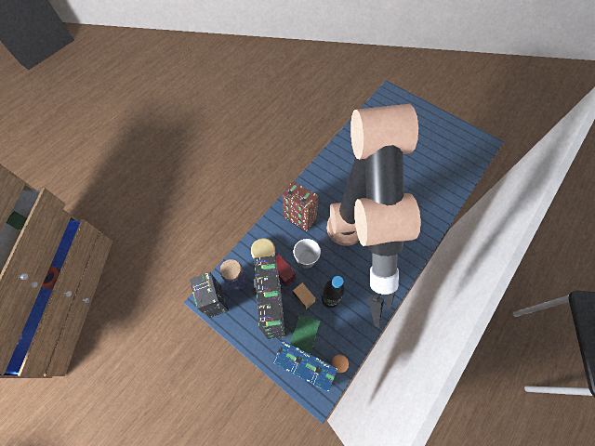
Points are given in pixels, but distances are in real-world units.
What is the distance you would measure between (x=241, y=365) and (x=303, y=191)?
44.87 inches

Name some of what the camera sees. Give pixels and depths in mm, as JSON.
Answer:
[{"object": "block", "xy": [304, 295], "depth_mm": 1095}, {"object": "cup", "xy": [307, 253], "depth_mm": 1211}, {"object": "box", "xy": [300, 205], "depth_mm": 1099}]

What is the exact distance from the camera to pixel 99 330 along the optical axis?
1870mm

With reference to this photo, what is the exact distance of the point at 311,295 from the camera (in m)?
1.095

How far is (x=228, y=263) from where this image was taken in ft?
3.479

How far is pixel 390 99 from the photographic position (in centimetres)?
151.8

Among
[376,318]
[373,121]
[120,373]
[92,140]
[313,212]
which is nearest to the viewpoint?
[373,121]

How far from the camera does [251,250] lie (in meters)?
1.184

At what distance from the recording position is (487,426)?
1681 millimetres

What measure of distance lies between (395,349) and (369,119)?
955mm

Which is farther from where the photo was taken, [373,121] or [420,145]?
[420,145]

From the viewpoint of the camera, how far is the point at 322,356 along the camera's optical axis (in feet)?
3.515

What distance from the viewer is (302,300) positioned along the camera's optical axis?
108.9 centimetres

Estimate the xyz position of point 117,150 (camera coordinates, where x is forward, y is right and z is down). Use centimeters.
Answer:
(237.3, -126.0, -50.5)

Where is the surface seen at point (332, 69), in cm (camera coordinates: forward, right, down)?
(270.7, 27.8, -122.9)

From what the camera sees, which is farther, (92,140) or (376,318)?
(92,140)

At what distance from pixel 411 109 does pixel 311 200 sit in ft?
1.598

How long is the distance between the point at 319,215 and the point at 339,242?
141 millimetres
